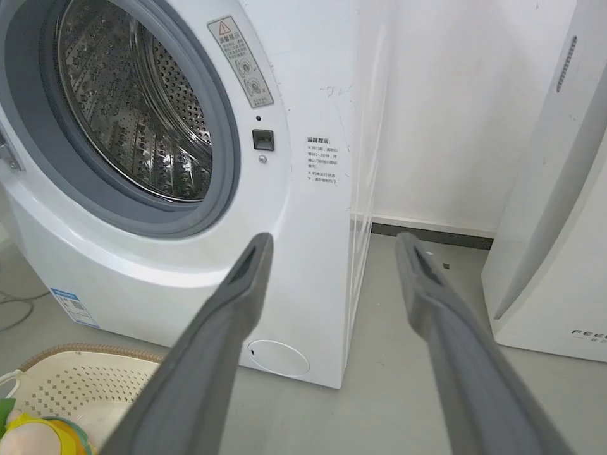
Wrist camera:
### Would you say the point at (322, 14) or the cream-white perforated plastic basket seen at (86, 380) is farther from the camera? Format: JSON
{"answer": "cream-white perforated plastic basket seen at (86, 380)"}

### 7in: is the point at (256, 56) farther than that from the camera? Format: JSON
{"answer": true}

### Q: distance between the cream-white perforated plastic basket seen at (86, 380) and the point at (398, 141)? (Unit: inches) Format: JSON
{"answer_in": 32.4}

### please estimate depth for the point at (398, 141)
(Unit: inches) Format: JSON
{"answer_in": 31.0}

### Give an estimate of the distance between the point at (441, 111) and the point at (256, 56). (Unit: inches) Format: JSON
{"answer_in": 22.9}

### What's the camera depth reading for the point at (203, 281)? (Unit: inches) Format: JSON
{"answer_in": 19.3}

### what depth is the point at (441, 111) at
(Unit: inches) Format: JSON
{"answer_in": 28.2}

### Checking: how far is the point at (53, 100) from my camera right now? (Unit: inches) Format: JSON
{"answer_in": 18.6}

